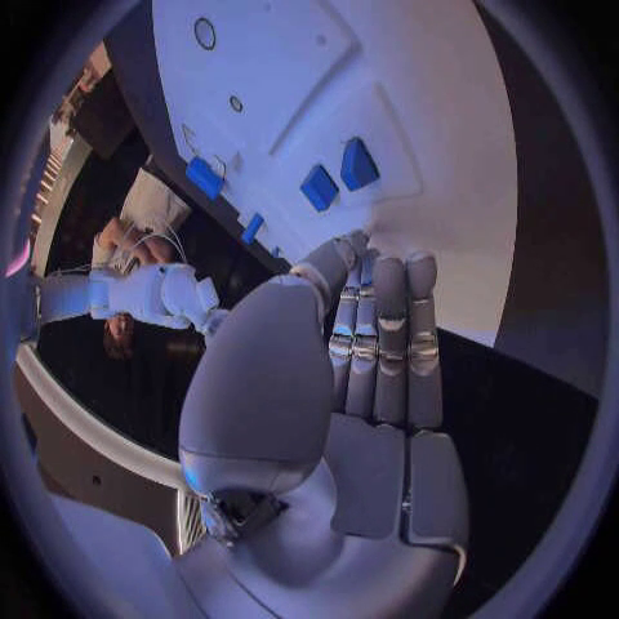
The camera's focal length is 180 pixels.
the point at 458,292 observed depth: 12.1 centimeters
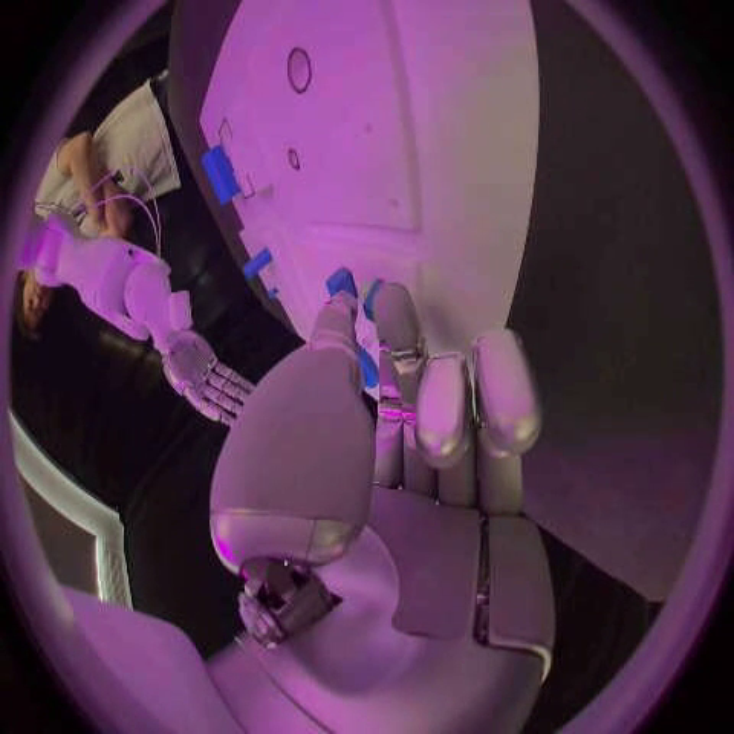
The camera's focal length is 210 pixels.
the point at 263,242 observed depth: 23.6 centimeters
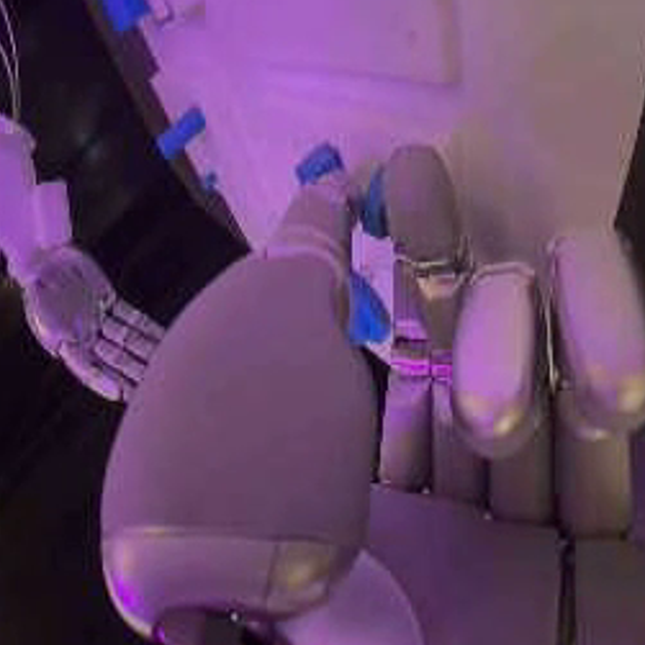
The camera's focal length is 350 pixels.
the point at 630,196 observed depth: 6.6 centimeters
